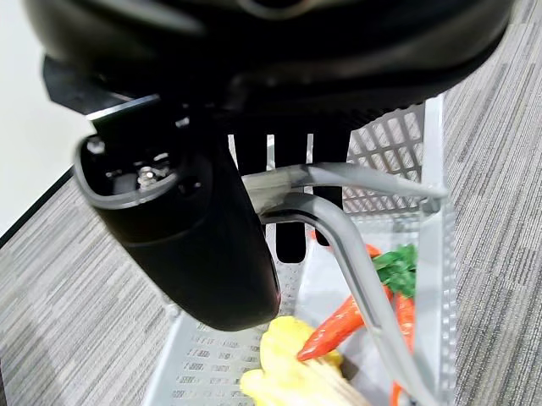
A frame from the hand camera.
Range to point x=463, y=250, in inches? around 22.4 in
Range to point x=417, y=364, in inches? around 6.8 in
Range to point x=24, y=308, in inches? around 47.8 in
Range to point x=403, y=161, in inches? around 11.7 in
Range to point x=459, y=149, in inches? around 28.2 in
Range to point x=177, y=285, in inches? around 2.5 in
